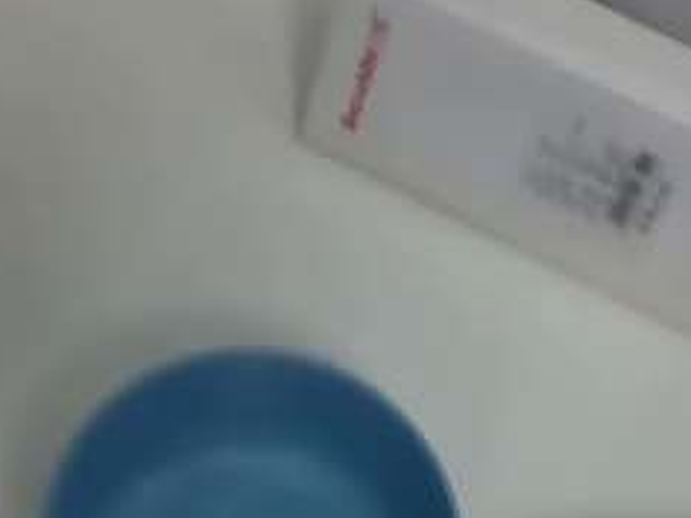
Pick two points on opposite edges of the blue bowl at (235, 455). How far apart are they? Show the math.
Physical size ≈ 10.9 cm
Edge pixels: (54, 482), (431, 454)
Size in pixels = √((431 − 54)² + (482 − 454)²) = 378 px
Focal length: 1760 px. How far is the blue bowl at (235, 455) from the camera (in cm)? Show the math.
Distance = focal length × physical size / size in pixels = 1760 × 10.9 / 378 = 50.8 cm
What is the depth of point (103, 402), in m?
0.547
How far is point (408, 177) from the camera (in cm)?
58.9
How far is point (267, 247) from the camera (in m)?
0.579
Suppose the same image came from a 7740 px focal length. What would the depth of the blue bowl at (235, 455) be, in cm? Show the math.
Distance = focal length × physical size / size in pixels = 7740 × 10.9 / 378 = 223.2 cm
